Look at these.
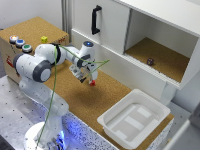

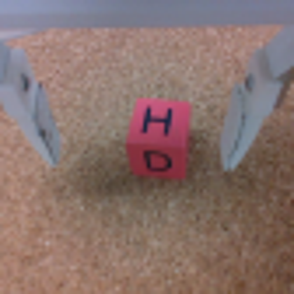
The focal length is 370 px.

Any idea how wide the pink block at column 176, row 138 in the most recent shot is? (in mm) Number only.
34
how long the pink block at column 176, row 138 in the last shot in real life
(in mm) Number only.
47
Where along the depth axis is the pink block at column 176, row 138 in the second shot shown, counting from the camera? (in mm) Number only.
205
